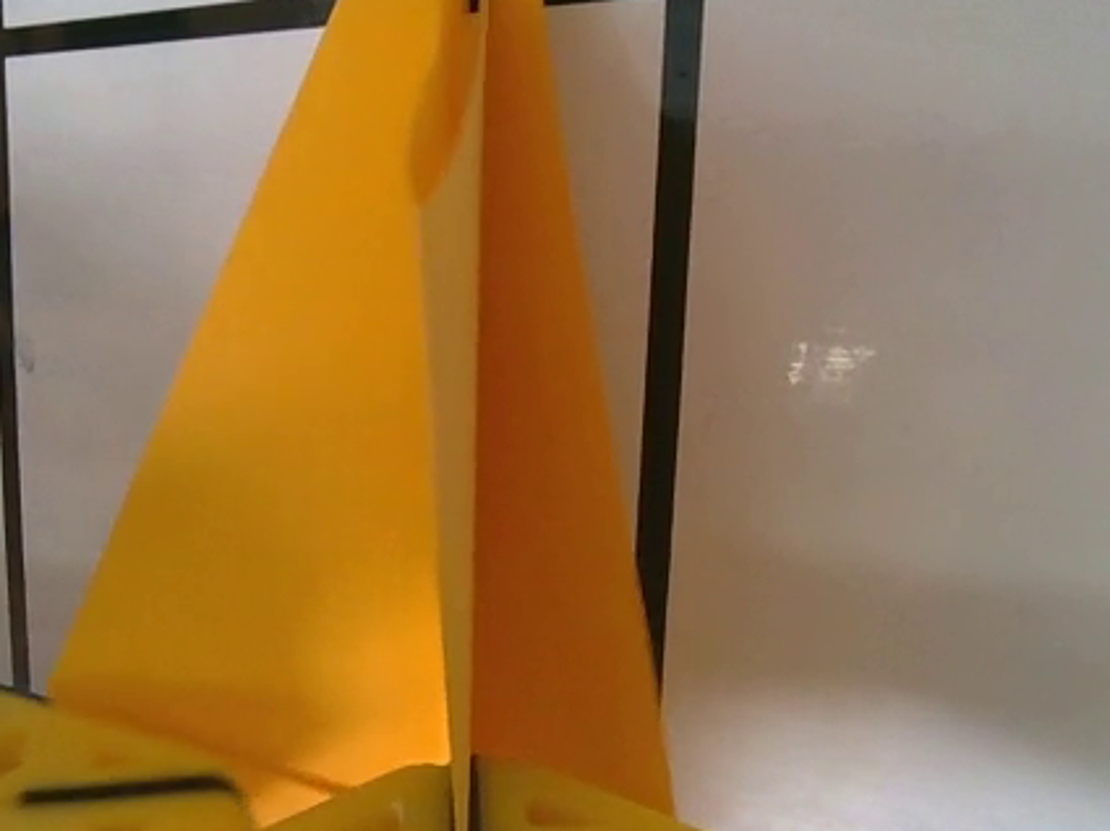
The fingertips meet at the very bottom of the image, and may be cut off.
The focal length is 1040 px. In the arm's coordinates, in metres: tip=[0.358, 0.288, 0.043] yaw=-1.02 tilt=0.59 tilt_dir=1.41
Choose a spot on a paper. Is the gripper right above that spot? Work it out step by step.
Paper: at (314, 505)
Going straight down, the gripper lands at: (547, 742)
Offset right in the image ≈ -0.030 m
Offset up in the image ≈ 0.023 m
Image right, in the arm's axes = (cos(yaw), sin(yaw)) = (cos(-1.02), sin(-1.02)) = (0.523, -0.852)
Image up, in the arm's axes = (-sin(yaw), cos(yaw)) = (0.852, 0.523)
Move = offset right · image right + offset up · image up = -0.030 · (0.523, -0.852) + 0.023 · (0.852, 0.523) = (0.004, 0.038) m
New position = tip + move = (0.358, 0.288) + (0.004, 0.038) = (0.362, 0.326) m
Distance to move = √(0.004² + 0.038²) = 0.038 m
Lined up (within 0.02 m)? 0.038 ≥ 0.02, so no
